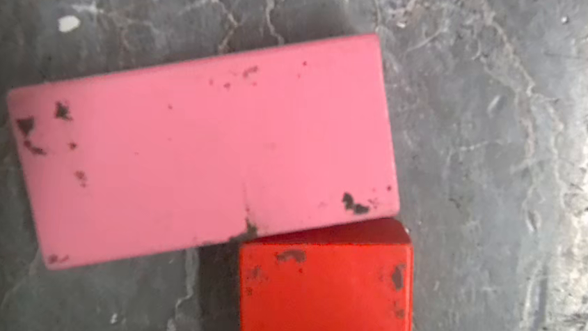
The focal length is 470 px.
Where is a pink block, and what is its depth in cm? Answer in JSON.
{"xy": [202, 150], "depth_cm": 7.2}
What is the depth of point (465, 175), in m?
0.09
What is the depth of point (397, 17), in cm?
8.2
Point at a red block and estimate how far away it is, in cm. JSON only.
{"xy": [323, 320], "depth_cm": 7.3}
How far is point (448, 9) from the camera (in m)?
0.08
